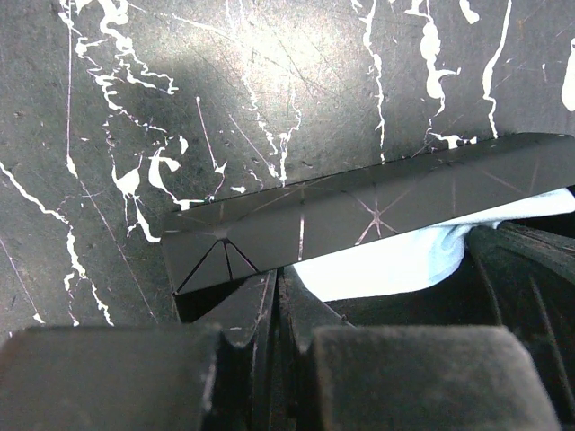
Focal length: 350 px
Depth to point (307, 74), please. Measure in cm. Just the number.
13.1

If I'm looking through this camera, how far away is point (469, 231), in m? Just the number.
0.158

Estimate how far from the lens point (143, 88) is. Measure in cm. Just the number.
12.1

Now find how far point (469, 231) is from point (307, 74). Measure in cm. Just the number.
10.0

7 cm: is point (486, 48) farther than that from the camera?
Yes.

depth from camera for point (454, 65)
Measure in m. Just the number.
0.142

